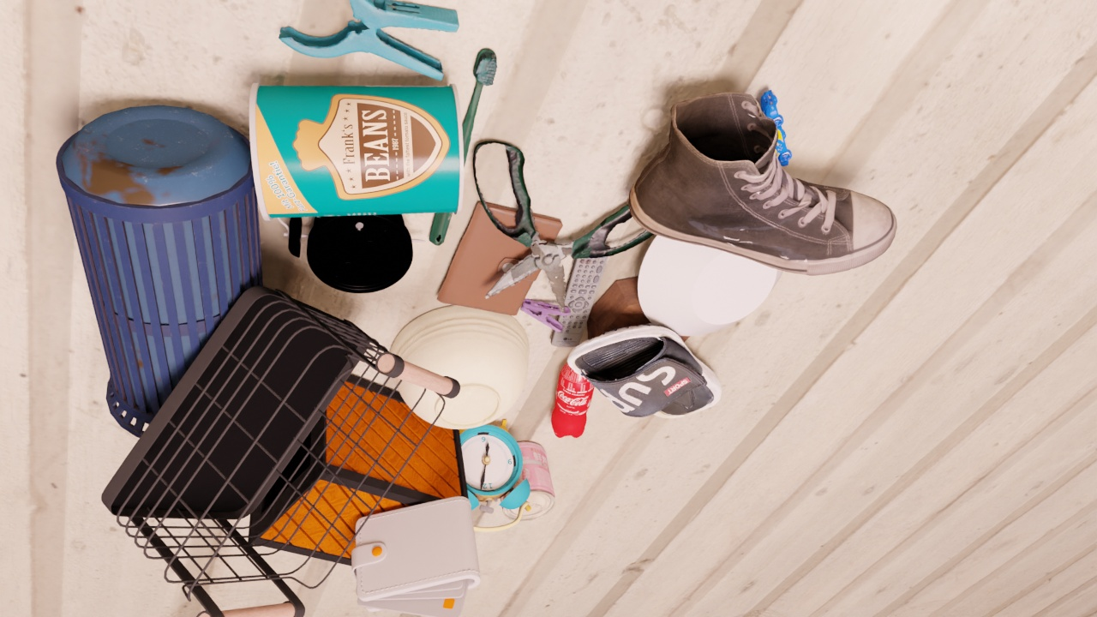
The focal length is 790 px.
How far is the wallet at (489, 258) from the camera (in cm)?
75.4
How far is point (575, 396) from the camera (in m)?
0.872
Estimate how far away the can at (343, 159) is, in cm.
59.4
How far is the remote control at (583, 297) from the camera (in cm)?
80.7
